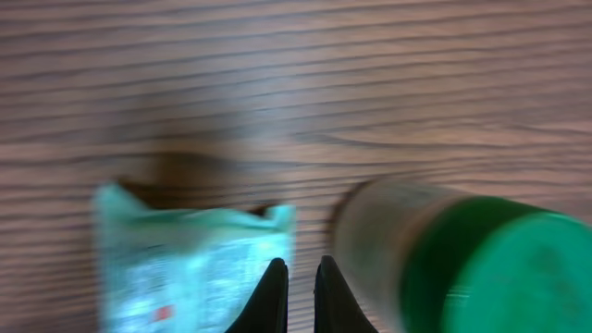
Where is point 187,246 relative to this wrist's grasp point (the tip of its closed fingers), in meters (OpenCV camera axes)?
(-0.041, -0.003, 0.020)

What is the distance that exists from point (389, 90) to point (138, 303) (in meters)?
0.153

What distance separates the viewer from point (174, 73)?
133 mm

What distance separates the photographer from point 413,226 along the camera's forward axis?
10.8 centimetres

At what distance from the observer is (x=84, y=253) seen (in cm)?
12.9

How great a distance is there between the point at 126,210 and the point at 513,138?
0.220m

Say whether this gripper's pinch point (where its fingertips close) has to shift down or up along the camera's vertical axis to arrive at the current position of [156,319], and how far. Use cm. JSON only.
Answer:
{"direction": "down", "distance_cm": 2.5}

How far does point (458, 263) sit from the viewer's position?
0.085 meters

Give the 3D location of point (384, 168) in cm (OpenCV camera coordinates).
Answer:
(4.8, 0.1, 16.5)

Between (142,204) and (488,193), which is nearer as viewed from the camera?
(142,204)

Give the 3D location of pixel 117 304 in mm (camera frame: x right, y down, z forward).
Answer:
(-68, 52, 112)

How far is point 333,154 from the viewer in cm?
15.6

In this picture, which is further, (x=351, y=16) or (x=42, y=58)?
(x=351, y=16)

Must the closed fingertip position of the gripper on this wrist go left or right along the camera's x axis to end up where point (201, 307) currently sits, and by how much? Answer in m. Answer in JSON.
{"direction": "left", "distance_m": 0.037}

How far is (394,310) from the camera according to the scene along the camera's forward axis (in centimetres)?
10.7

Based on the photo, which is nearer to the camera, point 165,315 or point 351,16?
point 165,315

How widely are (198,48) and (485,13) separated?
165 millimetres

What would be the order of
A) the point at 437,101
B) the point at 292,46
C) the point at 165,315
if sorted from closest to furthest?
the point at 165,315 < the point at 292,46 < the point at 437,101

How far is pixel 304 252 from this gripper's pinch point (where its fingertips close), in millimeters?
63

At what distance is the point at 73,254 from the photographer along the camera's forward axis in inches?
5.03

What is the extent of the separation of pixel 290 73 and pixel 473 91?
0.112 metres

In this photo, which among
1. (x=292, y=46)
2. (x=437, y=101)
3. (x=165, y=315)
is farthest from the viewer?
(x=437, y=101)

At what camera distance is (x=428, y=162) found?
17.3 centimetres

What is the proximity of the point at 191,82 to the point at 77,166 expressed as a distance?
0.060m

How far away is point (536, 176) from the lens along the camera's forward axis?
19.7 centimetres

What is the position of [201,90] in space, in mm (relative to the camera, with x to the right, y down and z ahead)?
(-43, -35, 136)

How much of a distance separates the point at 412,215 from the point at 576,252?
0.048 meters
